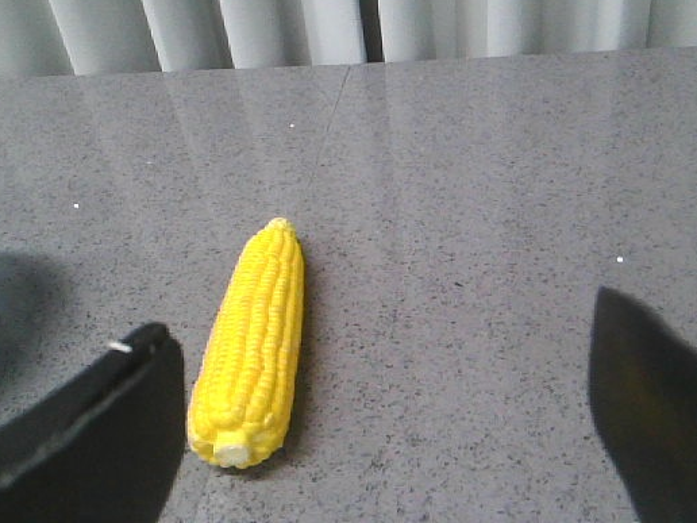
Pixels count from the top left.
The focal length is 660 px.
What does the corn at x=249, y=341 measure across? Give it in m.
0.049 metres, roughly.
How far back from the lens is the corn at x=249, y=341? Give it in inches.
I'd estimate 13.4 inches.
